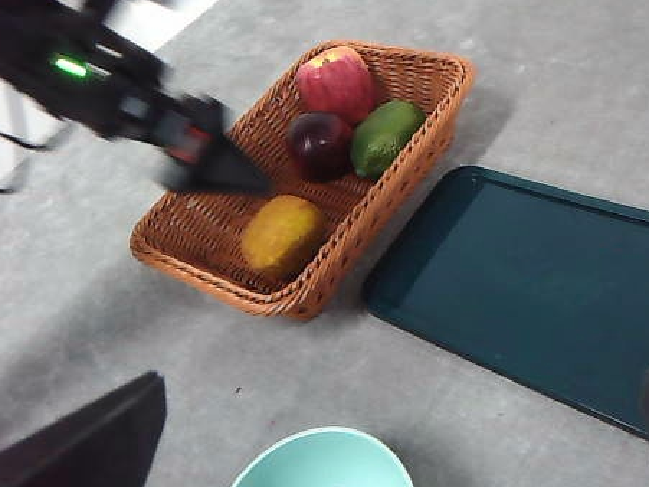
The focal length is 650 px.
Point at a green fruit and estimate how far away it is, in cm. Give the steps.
Pixel: (389, 127)
Endpoints: (355, 169), (407, 102)
Size in the image = √((407 − 355)² + (169 − 102)²) = 85 px
Real size ≈ 7.2 cm
Distance from the camera = focal length × real size / size in the image = 650 × 7.2 / 85 = 55.1 cm
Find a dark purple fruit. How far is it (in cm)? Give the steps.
Pixel: (320, 136)
Endpoints: (319, 113), (319, 180)
Size in the image = 180 − 113 = 67 px
Real size ≈ 5.8 cm
Distance from the camera = focal length × real size / size in the image = 650 × 5.8 / 67 = 56.3 cm
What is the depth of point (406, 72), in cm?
60.0
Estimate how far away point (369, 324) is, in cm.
48.9
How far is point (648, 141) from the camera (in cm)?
53.2
